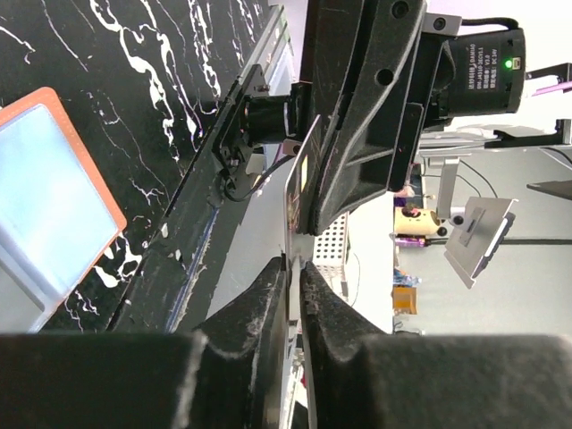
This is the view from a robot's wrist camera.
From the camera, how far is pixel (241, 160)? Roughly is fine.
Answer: 502 millimetres.
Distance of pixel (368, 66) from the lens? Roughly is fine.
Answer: 182 millimetres.
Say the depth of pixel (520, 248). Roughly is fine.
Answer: 3049 millimetres.
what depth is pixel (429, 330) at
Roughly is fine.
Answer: 2804 millimetres.
